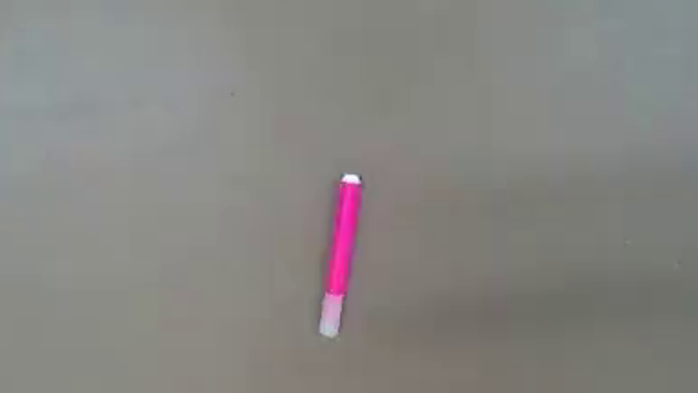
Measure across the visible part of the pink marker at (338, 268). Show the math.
Real size ≈ 13.1 cm
Opposite edges: (329, 337), (352, 175)
Size in the image = sqrt((352 - 329)^2 + (337 - 175)^2) = 164 px
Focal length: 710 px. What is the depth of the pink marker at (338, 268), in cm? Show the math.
Depth = focal length * real size / size in the image = 710 * 13.1 / 164 = 56.7 cm
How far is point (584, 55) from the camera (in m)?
0.543
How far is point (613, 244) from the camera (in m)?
0.576
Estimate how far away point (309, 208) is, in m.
0.567
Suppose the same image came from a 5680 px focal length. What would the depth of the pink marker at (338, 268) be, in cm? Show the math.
Depth = focal length * real size / size in the image = 5680 * 13.1 / 164 = 453.7 cm
